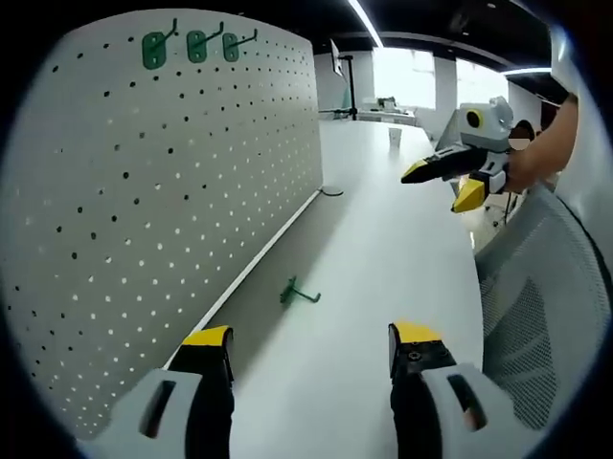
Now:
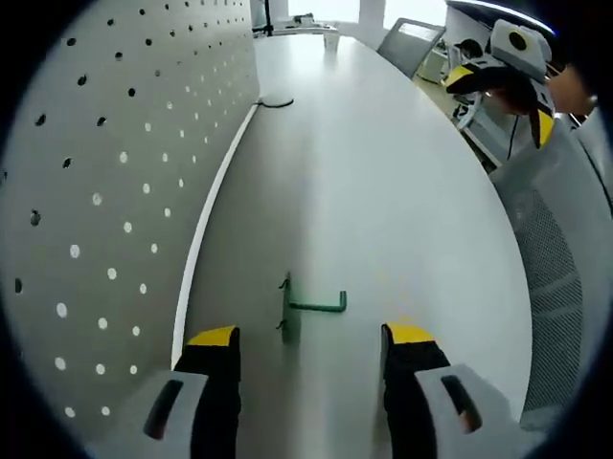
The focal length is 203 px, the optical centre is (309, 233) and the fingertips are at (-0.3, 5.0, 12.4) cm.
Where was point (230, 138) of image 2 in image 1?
[287, 215]
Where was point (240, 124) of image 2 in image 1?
[301, 206]
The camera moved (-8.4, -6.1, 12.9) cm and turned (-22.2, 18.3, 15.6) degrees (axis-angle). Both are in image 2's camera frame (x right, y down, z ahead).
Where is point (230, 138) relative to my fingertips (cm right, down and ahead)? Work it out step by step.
Match in image 1: (287, 215)
Lens distortion: too large to triangulate
Depth by eye ≈ 19.6 cm
Right of the camera ≈ -8.8 cm
Down from the camera ≈ -10.6 cm
Offset = (right, down, depth) − fingertips = (-8.8, -10.6, 19.6) − (-0.3, 5.0, 12.4) = (-8.5, -15.6, 7.2) cm
Is that point where the fingertips would close? no
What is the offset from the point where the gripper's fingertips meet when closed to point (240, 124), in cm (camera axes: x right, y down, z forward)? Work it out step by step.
Match in image 1: (301, 206)
Lens distortion: too large to triangulate
Depth by eye ≈ 21.9 cm
Right of the camera ≈ -8.6 cm
Down from the camera ≈ -13.7 cm
Offset = (right, down, depth) − fingertips = (-8.6, -13.7, 21.9) − (-0.3, 5.0, 12.4) = (-8.3, -18.7, 9.5) cm
Is that point where the fingertips would close? no
